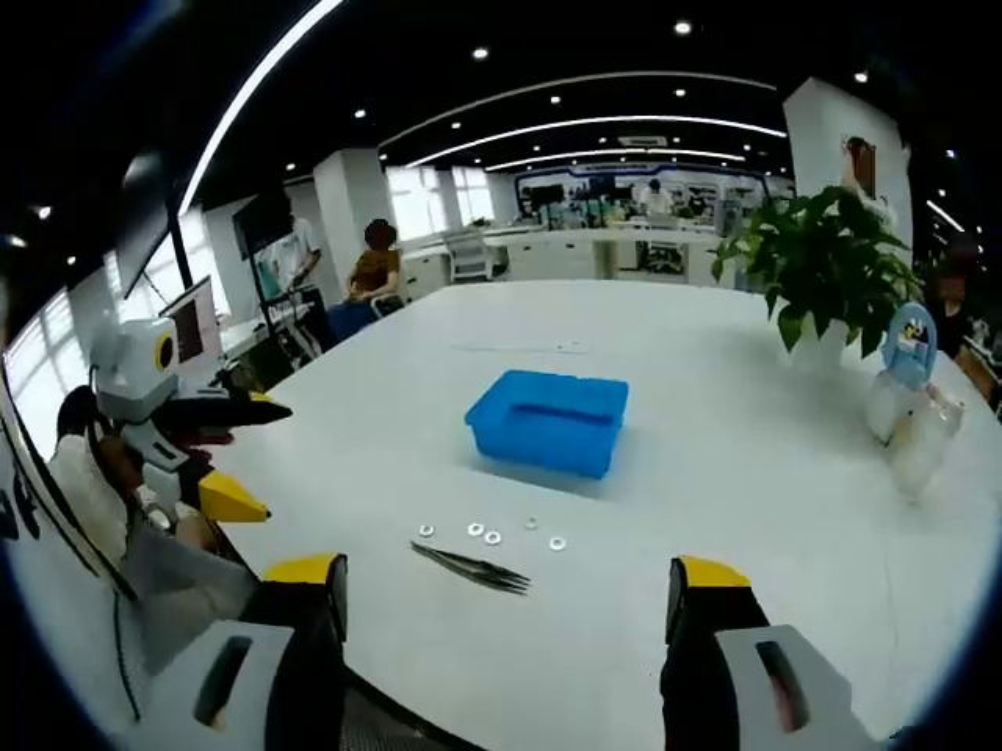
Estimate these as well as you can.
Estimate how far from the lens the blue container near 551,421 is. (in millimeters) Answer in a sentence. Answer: Along the camera's viewing axis, the blue container near 551,421 is 420mm out.
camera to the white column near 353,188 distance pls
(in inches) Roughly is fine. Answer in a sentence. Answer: From the viewpoint of this photo, the white column near 353,188 is 134in away.
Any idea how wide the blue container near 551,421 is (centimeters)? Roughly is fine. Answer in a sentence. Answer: Side to side, the width of the blue container near 551,421 is about 18cm.
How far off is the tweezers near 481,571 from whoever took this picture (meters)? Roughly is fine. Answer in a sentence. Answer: The camera is separated from the tweezers near 481,571 by 0.26m.
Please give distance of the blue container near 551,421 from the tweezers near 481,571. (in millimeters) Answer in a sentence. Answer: The direct distance between the blue container near 551,421 and the tweezers near 481,571 works out to 218mm.
